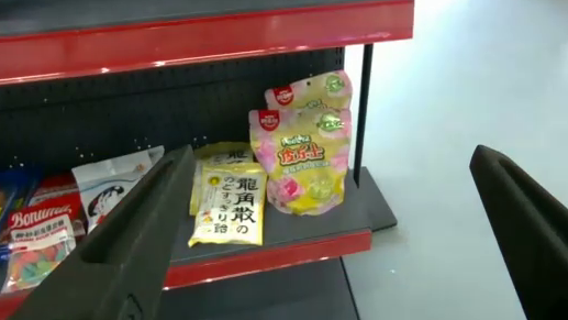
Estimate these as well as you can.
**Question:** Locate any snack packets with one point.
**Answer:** <233, 198>

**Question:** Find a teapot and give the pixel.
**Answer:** I don't see any teapot in this image.

